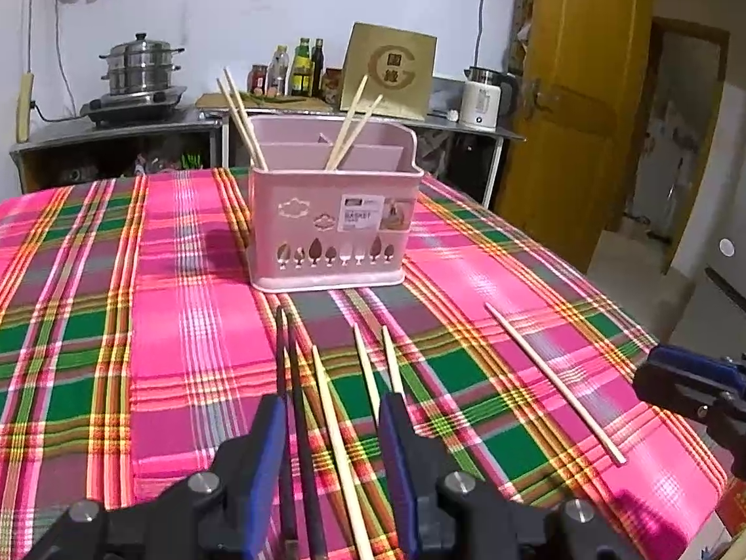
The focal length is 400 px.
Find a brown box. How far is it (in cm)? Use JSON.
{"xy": [398, 59], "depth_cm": 112.2}
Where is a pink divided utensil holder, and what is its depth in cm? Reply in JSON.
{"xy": [321, 228], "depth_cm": 33.5}
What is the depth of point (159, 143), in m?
1.186
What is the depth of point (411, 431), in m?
0.099
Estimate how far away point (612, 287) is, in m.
1.968
